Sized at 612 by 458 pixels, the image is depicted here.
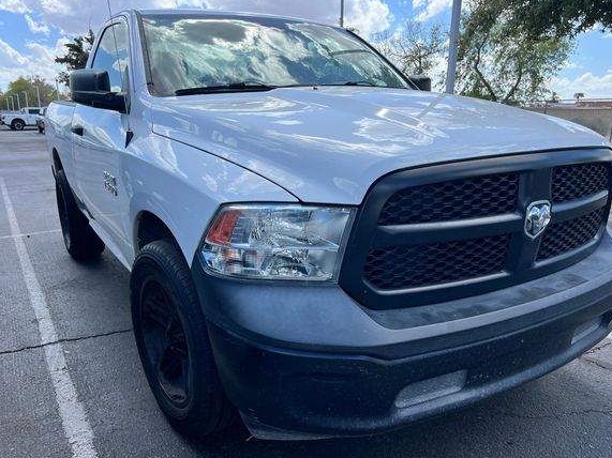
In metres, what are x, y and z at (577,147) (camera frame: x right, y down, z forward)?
(1.09, -0.33, 2.10)

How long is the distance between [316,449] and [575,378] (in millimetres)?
1621

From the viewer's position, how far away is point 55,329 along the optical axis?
3.62 meters

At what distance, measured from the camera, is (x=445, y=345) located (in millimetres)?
1722

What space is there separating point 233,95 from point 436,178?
53.6 inches

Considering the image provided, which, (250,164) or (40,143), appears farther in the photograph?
(40,143)

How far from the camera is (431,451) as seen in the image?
2.35 metres

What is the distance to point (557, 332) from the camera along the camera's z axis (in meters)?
2.00

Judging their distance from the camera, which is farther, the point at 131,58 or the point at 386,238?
the point at 131,58

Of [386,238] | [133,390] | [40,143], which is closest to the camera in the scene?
[386,238]

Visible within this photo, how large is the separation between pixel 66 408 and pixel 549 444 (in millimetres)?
2364

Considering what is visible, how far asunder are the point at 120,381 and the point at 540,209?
7.69 ft

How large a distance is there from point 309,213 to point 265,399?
634 mm

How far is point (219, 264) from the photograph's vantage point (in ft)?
5.92

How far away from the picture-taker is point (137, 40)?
3011mm

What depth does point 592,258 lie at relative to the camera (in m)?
2.39

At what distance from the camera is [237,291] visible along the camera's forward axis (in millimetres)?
1727

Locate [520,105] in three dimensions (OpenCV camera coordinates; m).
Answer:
(10.49, -6.06, 25.68)

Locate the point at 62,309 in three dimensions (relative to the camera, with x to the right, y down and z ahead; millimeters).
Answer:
(-1836, 611, 3954)

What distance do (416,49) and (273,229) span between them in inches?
1122

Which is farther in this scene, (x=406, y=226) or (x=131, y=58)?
(x=131, y=58)

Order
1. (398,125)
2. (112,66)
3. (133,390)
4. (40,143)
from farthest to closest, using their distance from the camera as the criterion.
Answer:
(40,143)
(112,66)
(133,390)
(398,125)

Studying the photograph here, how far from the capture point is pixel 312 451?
7.72 feet
